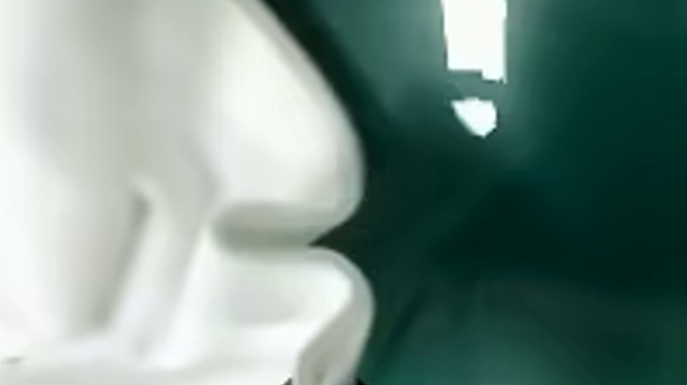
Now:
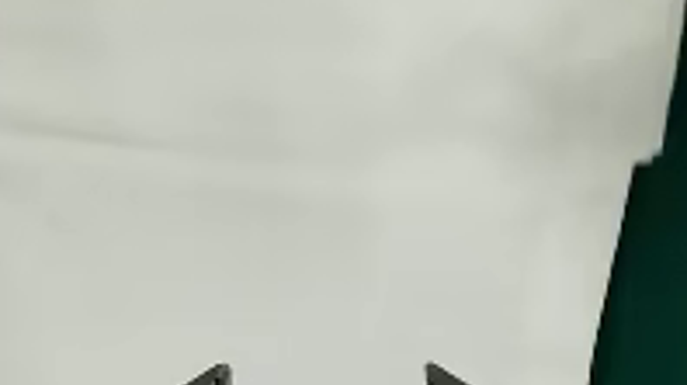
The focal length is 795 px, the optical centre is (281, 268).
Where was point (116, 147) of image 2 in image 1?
out of view
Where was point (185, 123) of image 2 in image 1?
out of view
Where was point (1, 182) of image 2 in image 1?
out of view
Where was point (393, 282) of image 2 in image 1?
out of view
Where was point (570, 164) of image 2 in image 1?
out of view
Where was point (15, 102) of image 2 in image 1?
out of view
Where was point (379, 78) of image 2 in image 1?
out of view
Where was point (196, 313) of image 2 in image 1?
out of view
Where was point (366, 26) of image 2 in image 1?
out of view
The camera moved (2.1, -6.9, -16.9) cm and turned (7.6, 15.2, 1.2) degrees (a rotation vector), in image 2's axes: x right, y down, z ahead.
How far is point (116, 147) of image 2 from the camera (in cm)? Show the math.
Same point in image 1: out of view, so can't triangulate
Depth ≈ 28.1 cm
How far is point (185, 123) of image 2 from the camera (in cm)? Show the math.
Same point in image 1: out of view, so can't triangulate
Depth ≈ 26.9 cm
